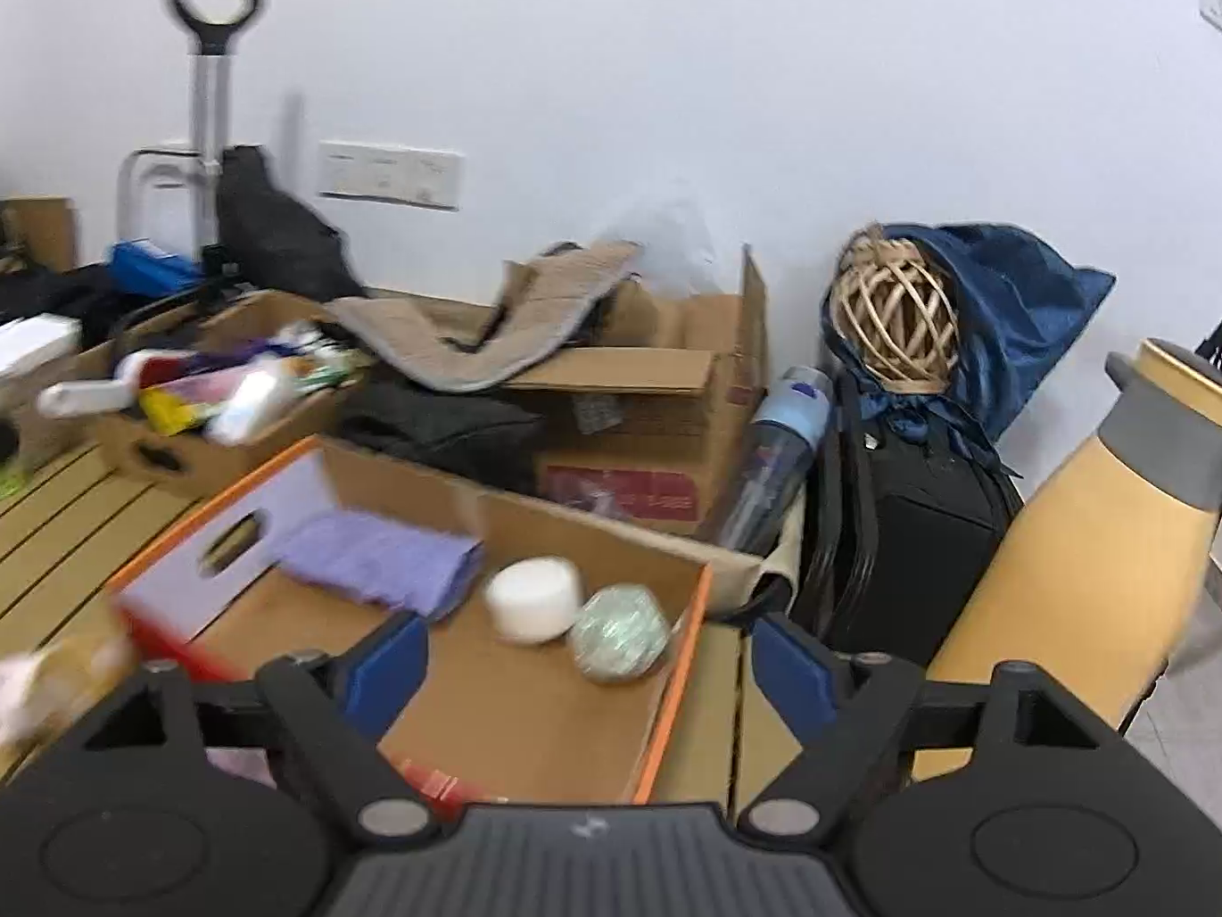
more distant of the tall yellow thermos / the white foam puck ... The white foam puck
breadth of the white foam puck ... 6 cm
depth of the purple cloth ... 44 cm
more distant: the shiny crumpled ball or the black bag ... The black bag
